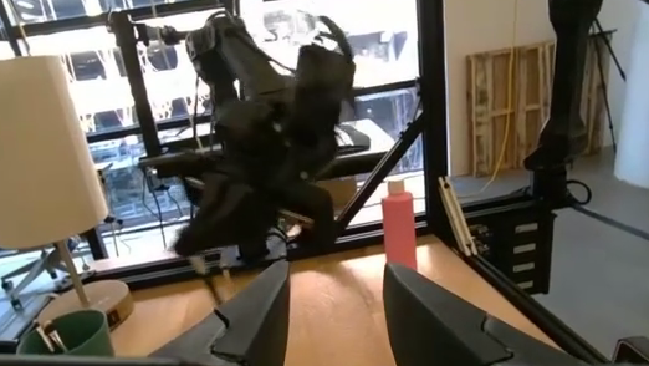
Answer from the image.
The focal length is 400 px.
Where does the teal cup at (86, 342) sit, left or right, with respect to the gripper?

It's left for the teal cup at (86, 342).

For the tool to point directly at the teal cup at (86, 342), does it move up or down in the camera picture?

I'd say down.

How far ahead along the tool axis is the teal cup at (86, 342) from the TCP?

Still 232 mm.

